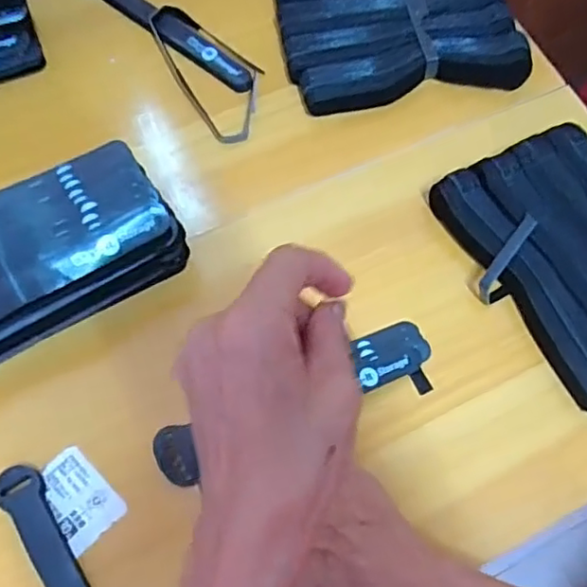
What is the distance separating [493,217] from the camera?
443mm

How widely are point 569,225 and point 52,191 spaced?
36.3 cm

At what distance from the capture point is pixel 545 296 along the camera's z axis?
0.422 metres

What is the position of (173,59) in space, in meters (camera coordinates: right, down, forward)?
(-0.100, -0.198, 0.531)

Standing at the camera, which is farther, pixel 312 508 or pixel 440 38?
pixel 440 38

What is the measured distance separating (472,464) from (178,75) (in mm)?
391

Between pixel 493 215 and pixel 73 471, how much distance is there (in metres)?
0.344

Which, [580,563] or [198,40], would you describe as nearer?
[198,40]

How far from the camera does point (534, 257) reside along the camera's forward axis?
16.96 inches

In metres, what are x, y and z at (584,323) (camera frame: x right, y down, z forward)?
(0.207, 0.021, 0.413)

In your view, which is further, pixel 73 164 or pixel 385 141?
pixel 385 141

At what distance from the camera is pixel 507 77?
51.6cm

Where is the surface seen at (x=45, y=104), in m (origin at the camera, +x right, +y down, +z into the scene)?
(-0.205, -0.157, 0.530)

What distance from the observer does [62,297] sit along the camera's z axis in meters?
0.397

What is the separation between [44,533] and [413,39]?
46.4cm

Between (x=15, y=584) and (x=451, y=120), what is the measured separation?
1.553 ft

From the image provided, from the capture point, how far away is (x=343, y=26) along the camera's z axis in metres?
0.534

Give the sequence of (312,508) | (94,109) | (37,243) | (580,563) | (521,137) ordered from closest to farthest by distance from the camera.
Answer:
1. (312,508)
2. (37,243)
3. (521,137)
4. (94,109)
5. (580,563)

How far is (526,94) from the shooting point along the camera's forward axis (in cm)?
50.7

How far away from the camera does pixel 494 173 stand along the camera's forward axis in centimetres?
45.7

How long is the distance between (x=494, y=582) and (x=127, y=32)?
51.3 centimetres

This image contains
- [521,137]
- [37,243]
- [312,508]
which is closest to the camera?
[312,508]

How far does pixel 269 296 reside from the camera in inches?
8.86
